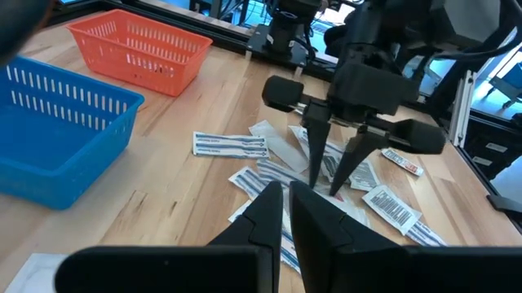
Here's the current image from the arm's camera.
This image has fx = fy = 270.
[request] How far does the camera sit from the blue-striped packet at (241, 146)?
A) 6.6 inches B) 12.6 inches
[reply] B)
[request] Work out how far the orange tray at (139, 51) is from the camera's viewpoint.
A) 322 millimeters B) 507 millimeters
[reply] A)
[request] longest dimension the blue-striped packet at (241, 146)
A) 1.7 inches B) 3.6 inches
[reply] B)
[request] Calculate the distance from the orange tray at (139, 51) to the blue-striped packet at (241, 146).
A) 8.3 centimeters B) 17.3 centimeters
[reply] B)
